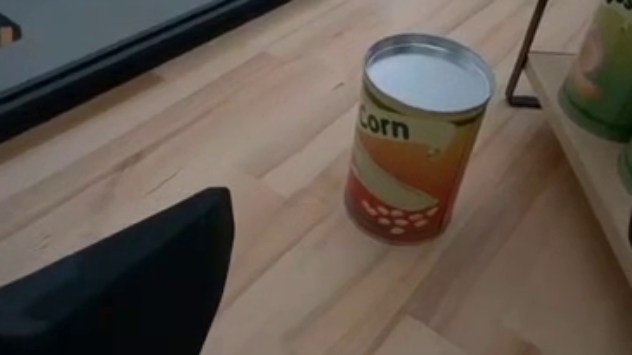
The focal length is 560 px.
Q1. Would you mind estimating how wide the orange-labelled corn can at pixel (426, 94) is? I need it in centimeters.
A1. It measures about 5.8 cm.

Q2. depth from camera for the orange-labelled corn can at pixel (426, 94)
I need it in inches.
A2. Looks like 10.7 in.

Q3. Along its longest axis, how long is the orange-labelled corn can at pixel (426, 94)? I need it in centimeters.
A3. Somewhere around 11.6 cm.

